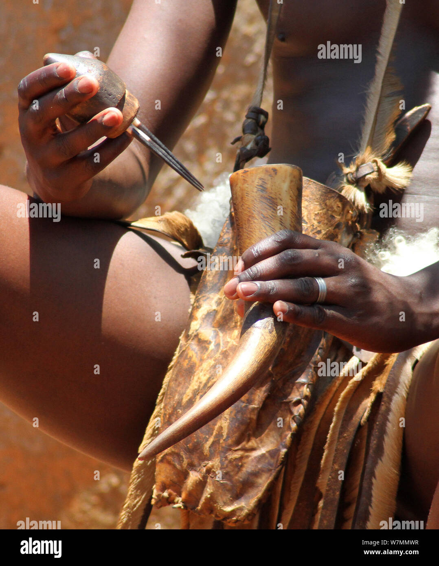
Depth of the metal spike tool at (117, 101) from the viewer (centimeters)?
67.2 cm
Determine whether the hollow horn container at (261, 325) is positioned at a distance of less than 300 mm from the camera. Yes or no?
No
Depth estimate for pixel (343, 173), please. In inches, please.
30.1 in
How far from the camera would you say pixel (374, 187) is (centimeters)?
76.8 cm
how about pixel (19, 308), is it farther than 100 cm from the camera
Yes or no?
No
